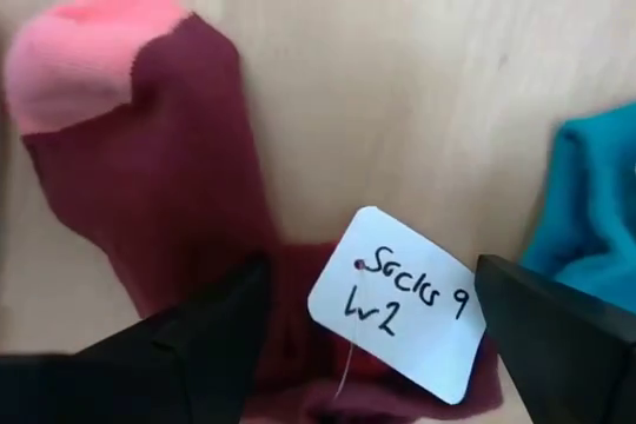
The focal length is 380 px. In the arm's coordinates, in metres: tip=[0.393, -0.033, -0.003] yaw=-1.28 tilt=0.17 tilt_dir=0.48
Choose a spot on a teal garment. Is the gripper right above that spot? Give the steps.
Teal garment: pixel (603, 212)
Going straight down, the gripper lands at: (373, 276)
Gap right in the picture ≈ 0.061 m
Gap up in the picture ≈ 0.019 m
Picture right, in the arm's axes = (cos(yaw), sin(yaw)) = (cos(-1.28), sin(-1.28)) = (0.287, -0.958)
Picture up, in the arm's axes = (-sin(yaw), cos(yaw)) = (0.958, 0.287)
Move = gap right × picture right + gap up × picture up = 0.061 × (0.287, -0.958) + 0.019 × (0.958, 0.287) = (0.036, -0.053) m
Target = tip + move = (0.393, -0.033) + (0.036, -0.053) = (0.429, -0.086) m
Distance to move = √(0.036² + (-0.053)²) = 0.064 m
Lined up (within 0.02 m)? 0.064 ≥ 0.02, so no
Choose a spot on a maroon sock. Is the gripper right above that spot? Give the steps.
Maroon sock: pixel (163, 177)
Going straight down, the gripper lands at: (373, 276)
Gap right in the picture ≈ -0.057 m
Gap up in the picture ≈ 0.029 m
Picture right, in the arm's axes = (cos(yaw), sin(yaw)) = (cos(-1.28), sin(-1.28)) = (0.287, -0.958)
Picture up, in the arm's axes = (-sin(yaw), cos(yaw)) = (0.958, 0.287)
Move = gap right × picture right + gap up × picture up = -0.057 × (0.287, -0.958) + 0.029 × (0.958, 0.287) = (0.011, 0.063) m
Target = tip + move = (0.393, -0.033) + (0.011, 0.063) = (0.404, 0.030) m
Distance to move = √(0.011² + 0.063²) = 0.064 m
Lined up (within 0.02 m)? 0.064 ≥ 0.02, so no
